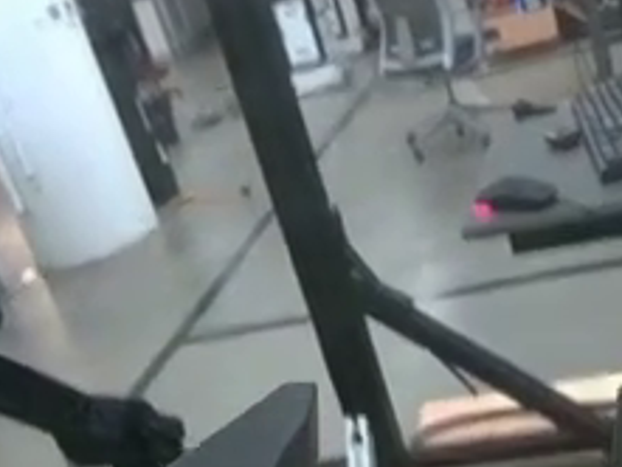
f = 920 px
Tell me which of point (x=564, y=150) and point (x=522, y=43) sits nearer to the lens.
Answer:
point (x=564, y=150)
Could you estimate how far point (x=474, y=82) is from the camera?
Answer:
~4.9 m
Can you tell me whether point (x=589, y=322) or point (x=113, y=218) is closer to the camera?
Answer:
point (x=589, y=322)
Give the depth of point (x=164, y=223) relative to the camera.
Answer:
~5.2 m
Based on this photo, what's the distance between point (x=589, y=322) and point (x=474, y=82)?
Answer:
~2.4 m
